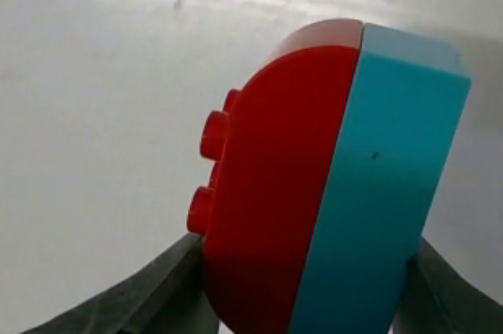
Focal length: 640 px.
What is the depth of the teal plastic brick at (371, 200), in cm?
11.1
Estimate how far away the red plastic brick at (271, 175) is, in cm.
11.2
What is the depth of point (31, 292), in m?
0.257
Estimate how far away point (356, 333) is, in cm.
12.0
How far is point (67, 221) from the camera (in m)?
0.247
